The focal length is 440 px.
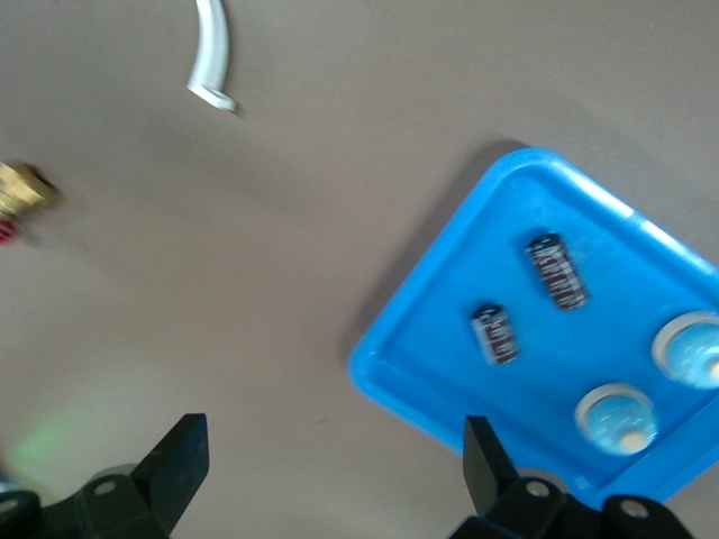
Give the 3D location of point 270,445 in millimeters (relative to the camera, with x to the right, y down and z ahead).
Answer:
(-103, 190, 482)

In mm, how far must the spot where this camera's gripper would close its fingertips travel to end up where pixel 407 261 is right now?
244

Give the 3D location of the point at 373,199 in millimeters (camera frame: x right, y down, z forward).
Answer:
(9, -65, 375)

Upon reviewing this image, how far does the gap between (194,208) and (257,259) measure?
7.3cm

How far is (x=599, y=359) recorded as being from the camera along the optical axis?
0.402 meters

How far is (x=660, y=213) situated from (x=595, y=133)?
88 mm

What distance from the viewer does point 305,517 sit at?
514 mm

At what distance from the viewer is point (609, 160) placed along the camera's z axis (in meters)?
0.344

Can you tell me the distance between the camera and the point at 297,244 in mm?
397

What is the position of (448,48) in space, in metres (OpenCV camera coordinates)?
(0.065, -0.172, 0.330)

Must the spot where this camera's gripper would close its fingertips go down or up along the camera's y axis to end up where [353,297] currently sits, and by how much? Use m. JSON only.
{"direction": "up", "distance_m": 0.041}

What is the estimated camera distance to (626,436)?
1.262 feet

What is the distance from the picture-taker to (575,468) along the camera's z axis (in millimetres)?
445

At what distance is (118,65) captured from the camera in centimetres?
35.9

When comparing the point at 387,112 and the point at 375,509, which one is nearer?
the point at 387,112

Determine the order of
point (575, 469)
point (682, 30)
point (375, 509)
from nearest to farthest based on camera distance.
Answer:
point (682, 30)
point (575, 469)
point (375, 509)

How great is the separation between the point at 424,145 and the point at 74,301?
15.02 inches

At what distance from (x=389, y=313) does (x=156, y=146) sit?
0.822 ft

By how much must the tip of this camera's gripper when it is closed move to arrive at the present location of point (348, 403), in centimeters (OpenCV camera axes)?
(-0.4, 7.2, 28.8)

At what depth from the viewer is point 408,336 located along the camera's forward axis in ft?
1.362

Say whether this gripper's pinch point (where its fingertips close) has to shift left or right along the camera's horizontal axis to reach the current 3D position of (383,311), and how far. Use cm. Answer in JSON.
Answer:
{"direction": "right", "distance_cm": 2.8}

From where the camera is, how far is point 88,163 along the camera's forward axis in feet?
1.285

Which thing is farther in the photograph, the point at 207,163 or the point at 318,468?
the point at 318,468

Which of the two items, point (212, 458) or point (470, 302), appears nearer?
point (470, 302)

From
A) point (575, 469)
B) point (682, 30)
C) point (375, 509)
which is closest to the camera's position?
point (682, 30)

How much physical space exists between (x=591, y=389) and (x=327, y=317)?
262 millimetres

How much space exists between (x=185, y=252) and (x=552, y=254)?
1.066 feet
